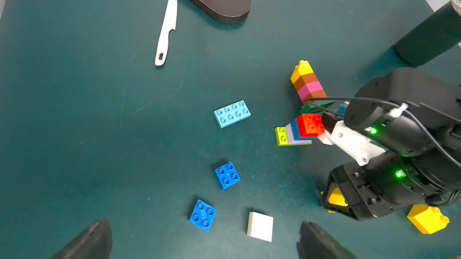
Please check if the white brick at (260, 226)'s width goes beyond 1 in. Yes.
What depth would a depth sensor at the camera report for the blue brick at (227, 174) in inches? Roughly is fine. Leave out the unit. 13
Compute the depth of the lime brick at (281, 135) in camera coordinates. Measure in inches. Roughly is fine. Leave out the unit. 14
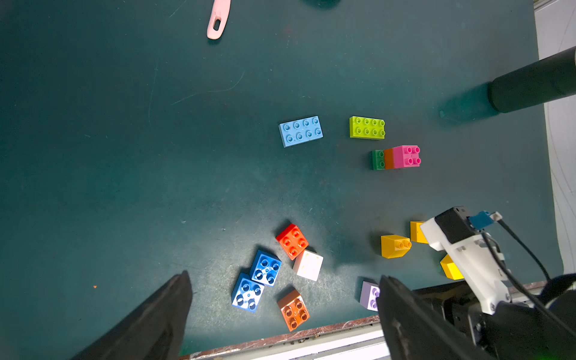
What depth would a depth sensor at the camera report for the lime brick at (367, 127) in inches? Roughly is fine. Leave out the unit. 13
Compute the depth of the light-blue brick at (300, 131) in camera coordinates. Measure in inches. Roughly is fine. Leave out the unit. 12
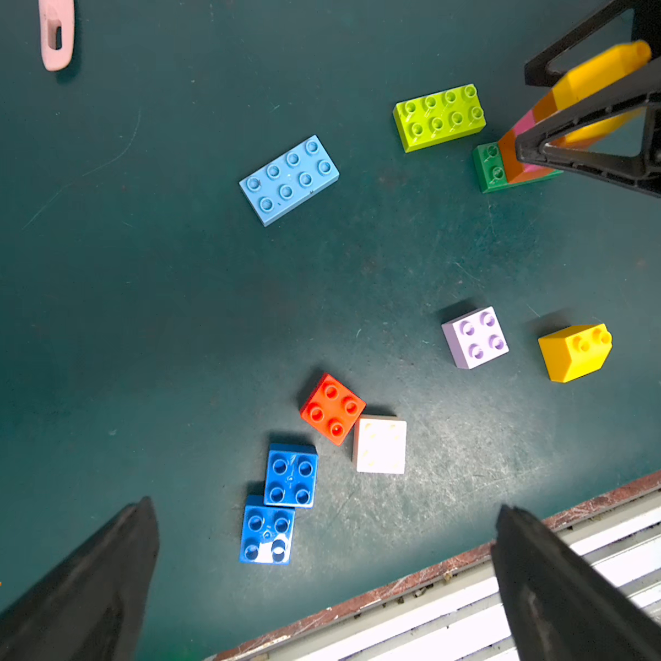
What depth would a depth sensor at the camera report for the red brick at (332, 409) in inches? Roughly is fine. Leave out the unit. 9
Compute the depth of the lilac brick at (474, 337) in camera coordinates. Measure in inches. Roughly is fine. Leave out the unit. 10
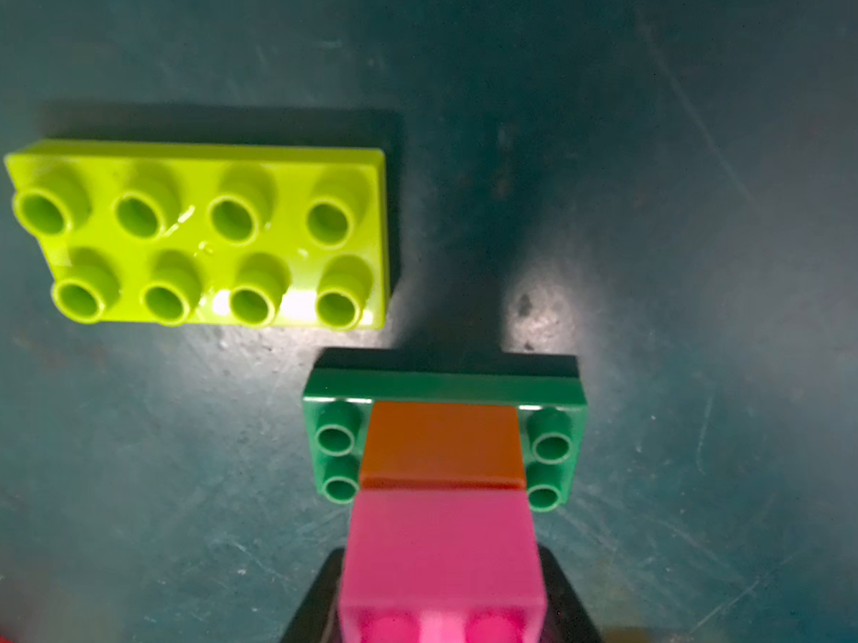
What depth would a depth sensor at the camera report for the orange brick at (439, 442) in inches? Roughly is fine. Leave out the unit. 4
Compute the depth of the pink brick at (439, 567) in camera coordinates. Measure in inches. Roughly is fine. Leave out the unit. 3
